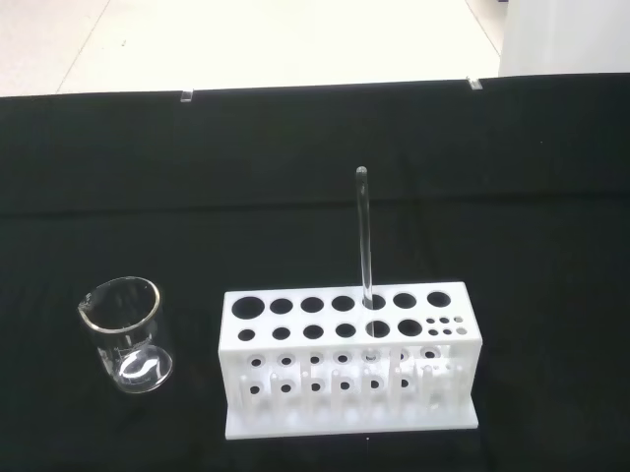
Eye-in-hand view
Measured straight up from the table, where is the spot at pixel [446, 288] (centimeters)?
9.2
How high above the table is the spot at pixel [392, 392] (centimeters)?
3.6
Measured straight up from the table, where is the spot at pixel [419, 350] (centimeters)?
7.9
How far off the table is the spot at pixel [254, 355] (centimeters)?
8.1
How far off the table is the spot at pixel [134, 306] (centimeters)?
7.1
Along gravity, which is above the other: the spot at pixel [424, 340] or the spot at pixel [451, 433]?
spot at pixel [424, 340]
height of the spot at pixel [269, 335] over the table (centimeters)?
9.0
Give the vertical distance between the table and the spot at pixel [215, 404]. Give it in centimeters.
0.0
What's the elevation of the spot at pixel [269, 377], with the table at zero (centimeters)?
5.2
